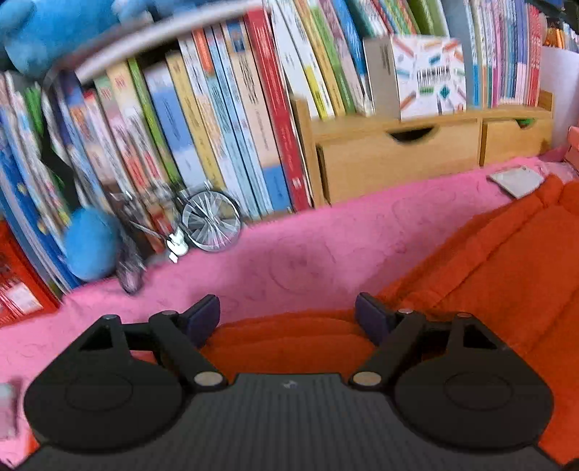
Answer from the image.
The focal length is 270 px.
- How far away from the viewer does the blue plush @ <90, 246> sit?
- The camera sees the blue plush @ <90, 246> at a depth of 8.2 inches.
- How far away from the viewer does the small model bicycle @ <210, 221> sit?
- The camera sees the small model bicycle @ <210, 221> at a depth of 10.9 inches.
- How far away from the viewer does the paper slip @ <513, 179> sit?
- The camera sees the paper slip @ <513, 179> at a depth of 10.0 inches.
